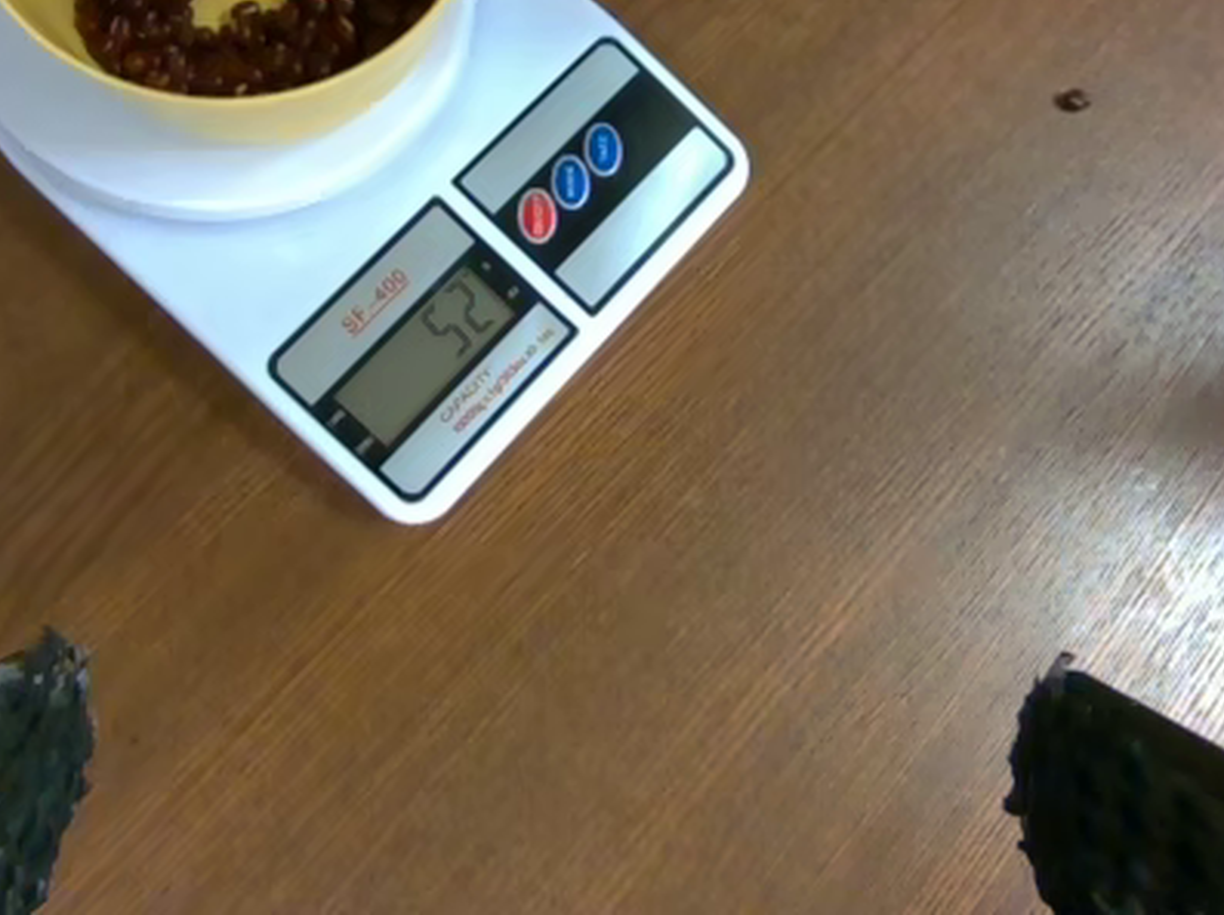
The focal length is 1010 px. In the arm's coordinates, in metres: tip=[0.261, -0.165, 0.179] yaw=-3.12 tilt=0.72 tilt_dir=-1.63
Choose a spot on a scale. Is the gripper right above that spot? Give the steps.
Scale: pixel (405, 263)
Spot straight below the gripper: (515, 658)
Offset right in the picture ≈ -0.034 m
Offset up in the picture ≈ 0.107 m
Picture right, in the arm's axes = (cos(yaw), sin(yaw)) = (cos(-3.12), sin(-3.12)) = (-1.000, -0.022)
Picture up, in the arm's axes = (-sin(yaw), cos(yaw)) = (0.022, -1.000)
Move = offset right × picture right + offset up × picture up = -0.034 × (-1.000, -0.022) + 0.107 × (0.022, -1.000) = (0.036, -0.106) m
Target = tip + move = (0.261, -0.165) + (0.036, -0.106) = (0.297, -0.271) m
Length of the move = √(0.036² + (-0.106)²) = 0.112 m
Lined up (within 0.02 m)? 0.112 ≥ 0.02, so no
